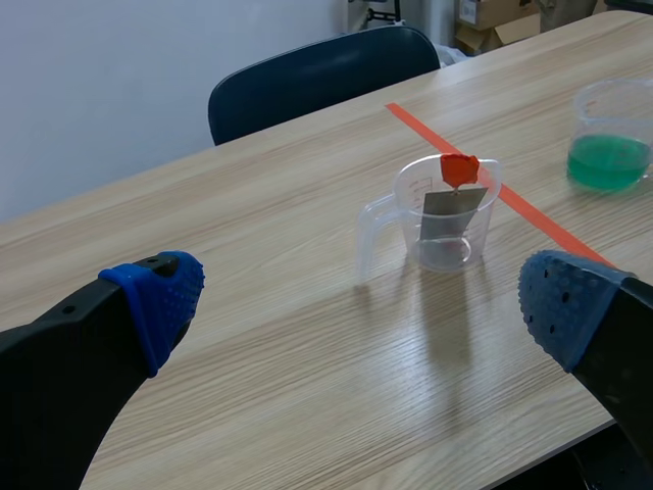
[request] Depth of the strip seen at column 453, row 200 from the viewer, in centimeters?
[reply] 31.1 centimeters or so.
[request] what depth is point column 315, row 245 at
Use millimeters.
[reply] It's 454 millimeters away.
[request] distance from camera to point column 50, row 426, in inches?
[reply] Its depth is about 2.6 inches.
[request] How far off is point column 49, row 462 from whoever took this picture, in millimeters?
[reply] Its depth is about 67 millimeters.
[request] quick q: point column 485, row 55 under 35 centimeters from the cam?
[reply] nope
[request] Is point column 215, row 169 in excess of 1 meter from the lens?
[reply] nope
